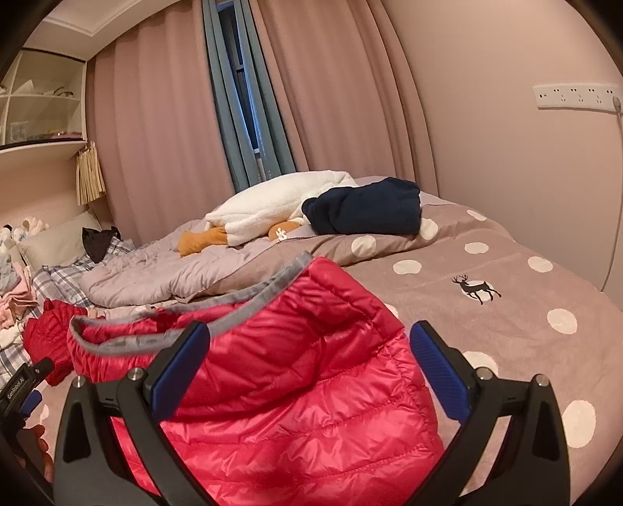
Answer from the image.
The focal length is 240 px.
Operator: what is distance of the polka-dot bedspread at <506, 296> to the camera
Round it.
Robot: roughly 0.32 m
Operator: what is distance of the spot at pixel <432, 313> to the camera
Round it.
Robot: roughly 0.36 m
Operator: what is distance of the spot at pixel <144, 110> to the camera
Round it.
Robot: roughly 1.08 m
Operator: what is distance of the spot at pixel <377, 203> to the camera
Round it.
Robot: roughly 0.60 m
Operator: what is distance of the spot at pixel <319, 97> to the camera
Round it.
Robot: roughly 1.15 m
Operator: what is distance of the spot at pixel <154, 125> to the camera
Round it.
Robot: roughly 1.14 m
